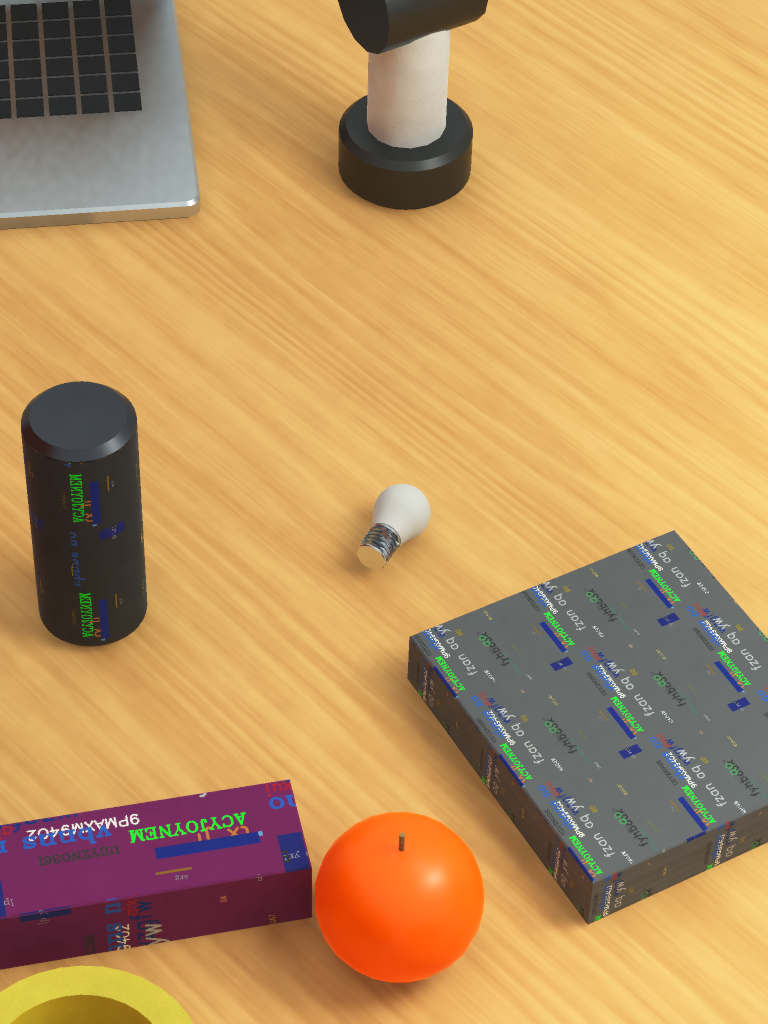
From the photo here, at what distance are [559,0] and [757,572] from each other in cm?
49.2

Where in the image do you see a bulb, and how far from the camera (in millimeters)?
(393, 524), 1370 millimeters

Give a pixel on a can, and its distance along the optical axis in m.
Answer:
(85,512), 1.267 m

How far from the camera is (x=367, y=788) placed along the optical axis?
1.282 meters

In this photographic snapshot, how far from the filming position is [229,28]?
1.693 m

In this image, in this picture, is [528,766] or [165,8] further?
[165,8]

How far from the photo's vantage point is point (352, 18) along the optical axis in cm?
151.2

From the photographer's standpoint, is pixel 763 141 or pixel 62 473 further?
pixel 763 141

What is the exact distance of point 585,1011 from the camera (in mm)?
1199

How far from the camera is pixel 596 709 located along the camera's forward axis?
127.7 centimetres

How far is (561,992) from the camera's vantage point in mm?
1206

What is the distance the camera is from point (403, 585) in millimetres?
1372

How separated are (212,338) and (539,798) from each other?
37.7cm

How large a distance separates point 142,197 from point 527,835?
1.598ft

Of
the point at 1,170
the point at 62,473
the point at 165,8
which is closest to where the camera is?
the point at 62,473

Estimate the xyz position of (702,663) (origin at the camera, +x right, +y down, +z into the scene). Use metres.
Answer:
(0.150, 0.071, 1.298)

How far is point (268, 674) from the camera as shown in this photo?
1329mm

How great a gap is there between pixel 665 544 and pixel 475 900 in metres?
0.249

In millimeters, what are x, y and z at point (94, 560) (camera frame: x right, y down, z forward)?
(-136, 23, 1291)
